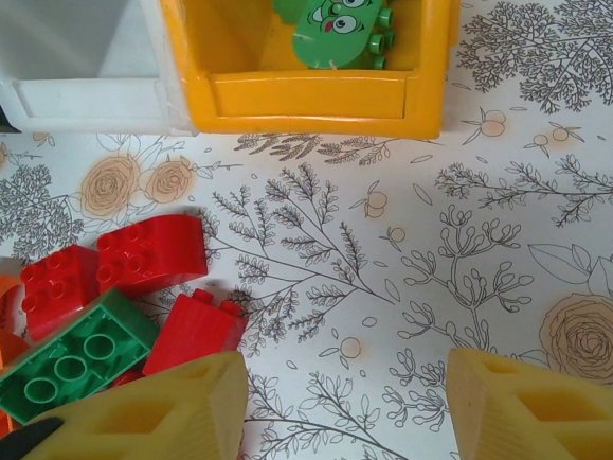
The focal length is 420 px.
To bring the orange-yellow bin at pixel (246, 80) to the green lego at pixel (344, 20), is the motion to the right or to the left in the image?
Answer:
right
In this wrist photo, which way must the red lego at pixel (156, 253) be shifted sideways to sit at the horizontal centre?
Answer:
right
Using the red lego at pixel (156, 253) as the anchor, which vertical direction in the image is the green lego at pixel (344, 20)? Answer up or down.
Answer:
up
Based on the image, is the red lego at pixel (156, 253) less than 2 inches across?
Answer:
yes
